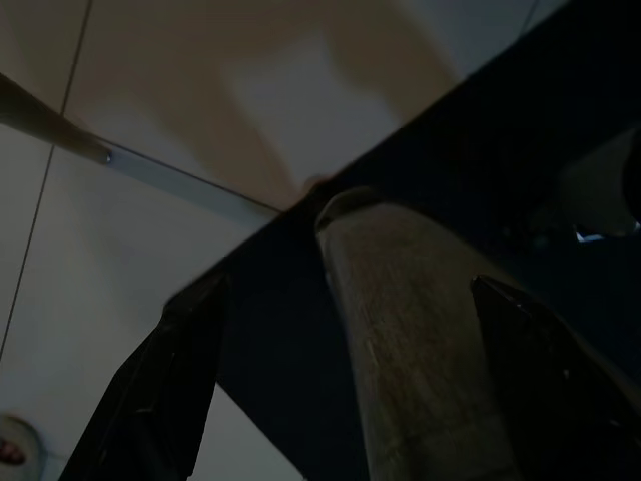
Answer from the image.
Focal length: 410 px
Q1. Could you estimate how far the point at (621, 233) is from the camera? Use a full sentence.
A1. From the viewpoint of this photo, the point at (621, 233) is 36.4 centimeters away.

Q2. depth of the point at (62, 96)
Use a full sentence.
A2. Measured from the camera, the point at (62, 96) is 61.3 centimeters away.

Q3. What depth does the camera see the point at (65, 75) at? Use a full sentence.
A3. The z-distance from the camera to the point at (65, 75) is 61.0 centimeters.

